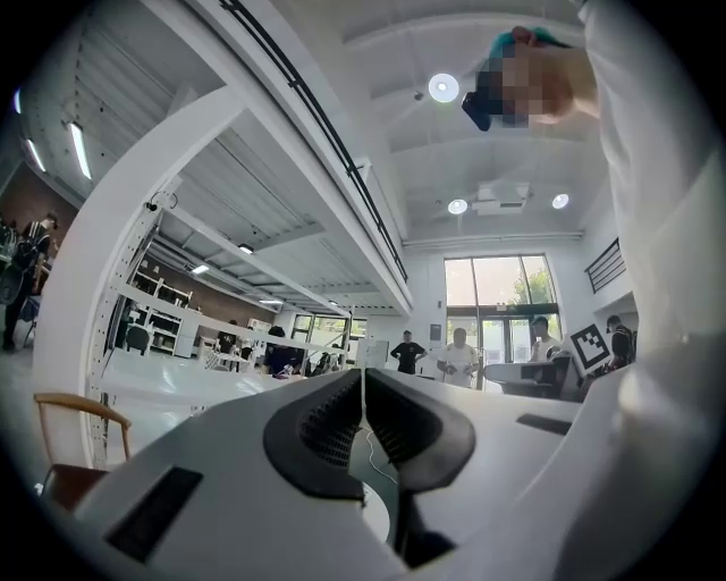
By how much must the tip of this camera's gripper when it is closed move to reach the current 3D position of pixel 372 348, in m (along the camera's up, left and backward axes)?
(-1.585, -0.306, -4.363)

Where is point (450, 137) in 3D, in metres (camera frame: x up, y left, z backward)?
(3.577, -2.135, -3.020)

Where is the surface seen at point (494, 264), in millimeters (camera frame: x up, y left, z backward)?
(764, -4358, -4790)

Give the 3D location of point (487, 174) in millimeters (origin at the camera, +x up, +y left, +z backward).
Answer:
(3122, -3447, -3552)

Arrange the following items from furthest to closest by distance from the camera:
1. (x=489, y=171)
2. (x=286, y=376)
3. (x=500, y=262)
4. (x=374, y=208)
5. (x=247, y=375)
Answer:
(x=500, y=262) > (x=489, y=171) > (x=374, y=208) > (x=286, y=376) > (x=247, y=375)

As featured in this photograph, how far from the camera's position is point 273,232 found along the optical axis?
7.583 ft

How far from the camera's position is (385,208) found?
4.228 meters

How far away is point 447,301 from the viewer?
16.005 feet

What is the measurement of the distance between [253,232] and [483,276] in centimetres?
609.3

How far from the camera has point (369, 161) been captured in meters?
3.345

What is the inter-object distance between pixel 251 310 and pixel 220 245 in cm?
525.0

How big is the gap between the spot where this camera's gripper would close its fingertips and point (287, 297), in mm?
1787

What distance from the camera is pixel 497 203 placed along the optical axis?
394.5 cm

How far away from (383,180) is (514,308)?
521.7 cm

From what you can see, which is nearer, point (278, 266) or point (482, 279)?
point (278, 266)

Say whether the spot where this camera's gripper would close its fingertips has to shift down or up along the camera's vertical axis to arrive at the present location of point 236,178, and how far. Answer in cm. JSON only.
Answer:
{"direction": "up", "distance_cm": 124.1}

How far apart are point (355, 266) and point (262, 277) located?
1.987 metres

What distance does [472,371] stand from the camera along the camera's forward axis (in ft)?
6.446

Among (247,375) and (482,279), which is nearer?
(247,375)

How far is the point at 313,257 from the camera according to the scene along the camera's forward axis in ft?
9.487

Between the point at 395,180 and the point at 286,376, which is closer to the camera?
the point at 286,376

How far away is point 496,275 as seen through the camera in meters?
4.663

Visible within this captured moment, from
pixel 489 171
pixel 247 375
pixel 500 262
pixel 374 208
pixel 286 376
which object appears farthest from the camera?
pixel 500 262

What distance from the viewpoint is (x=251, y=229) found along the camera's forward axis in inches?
89.41

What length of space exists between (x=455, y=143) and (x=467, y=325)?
4850mm

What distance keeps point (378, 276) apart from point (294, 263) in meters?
1.674

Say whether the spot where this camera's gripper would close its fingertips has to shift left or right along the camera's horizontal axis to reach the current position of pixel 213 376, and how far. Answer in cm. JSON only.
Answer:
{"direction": "left", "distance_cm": 111.9}
